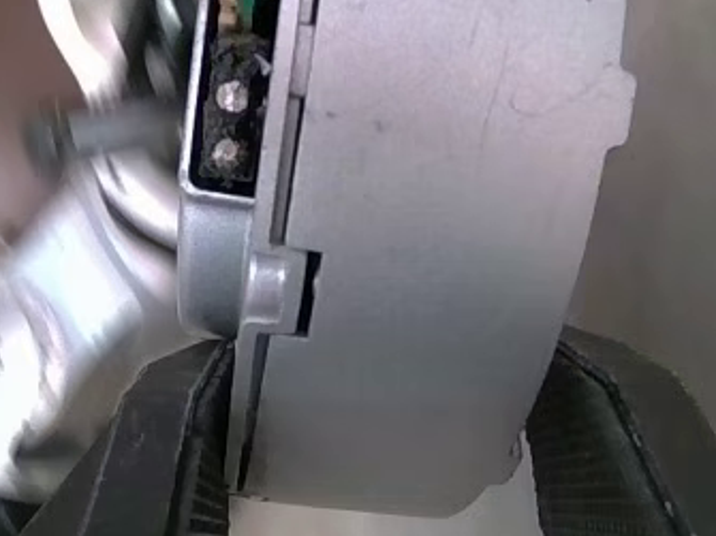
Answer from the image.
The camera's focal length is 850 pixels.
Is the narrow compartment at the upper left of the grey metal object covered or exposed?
It is exposed, so the parts inside can be seen.

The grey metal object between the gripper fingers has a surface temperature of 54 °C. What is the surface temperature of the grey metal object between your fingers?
54 °C

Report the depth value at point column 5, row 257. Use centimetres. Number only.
23.7

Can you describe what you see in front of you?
A large grey metal object with a flat face and a slotted edge sits between two black ribbed gripper fingers. A dark opening on its upper left side shows two round shiny metal pieces. Blurry, shiny metal parts are in the background on the left, and a plain brownish-grey surface is on the right.

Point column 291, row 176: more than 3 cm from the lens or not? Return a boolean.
true

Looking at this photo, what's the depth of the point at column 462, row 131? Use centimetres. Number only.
7.5

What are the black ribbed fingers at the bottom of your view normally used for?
They are used for gripping and holding objects.

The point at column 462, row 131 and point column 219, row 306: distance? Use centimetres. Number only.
3.5

